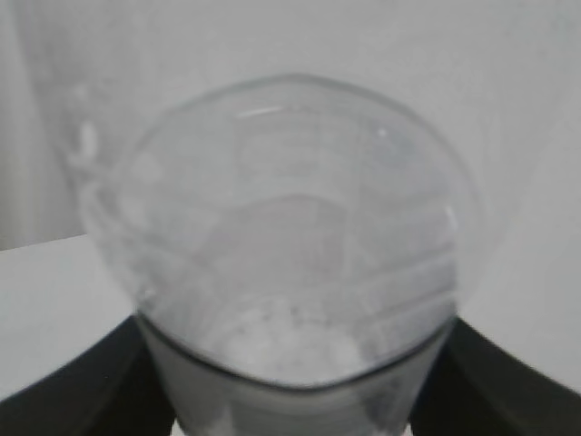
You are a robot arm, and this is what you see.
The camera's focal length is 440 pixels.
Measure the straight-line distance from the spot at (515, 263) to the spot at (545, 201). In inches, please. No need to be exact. About 2 inches.
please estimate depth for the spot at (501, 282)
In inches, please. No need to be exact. About 15 inches.
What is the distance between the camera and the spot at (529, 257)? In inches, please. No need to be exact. About 14 inches.
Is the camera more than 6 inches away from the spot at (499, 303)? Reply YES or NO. YES.
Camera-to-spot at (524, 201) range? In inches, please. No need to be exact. About 14 inches.
